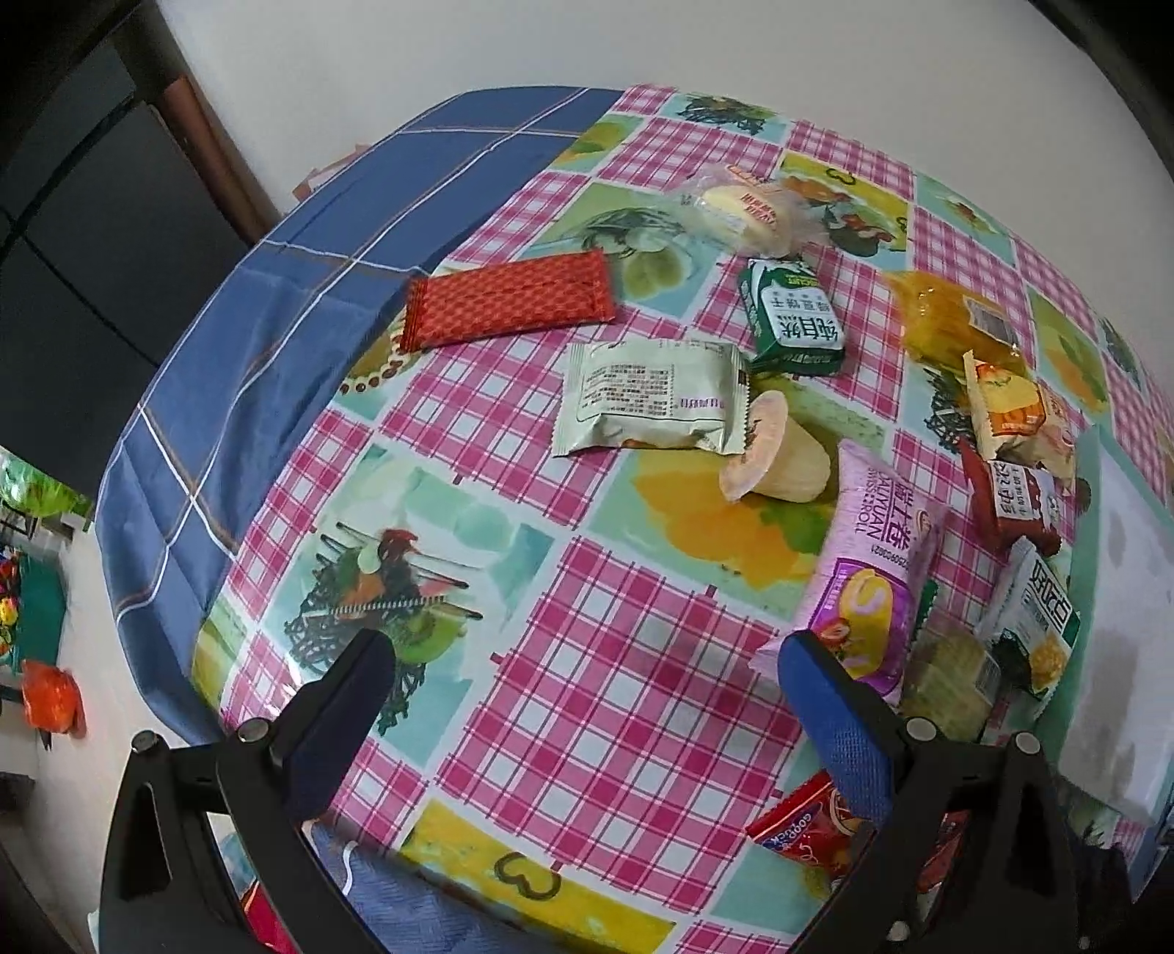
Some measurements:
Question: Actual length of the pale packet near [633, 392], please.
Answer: 8.5cm

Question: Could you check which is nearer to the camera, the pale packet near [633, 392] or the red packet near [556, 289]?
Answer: The pale packet

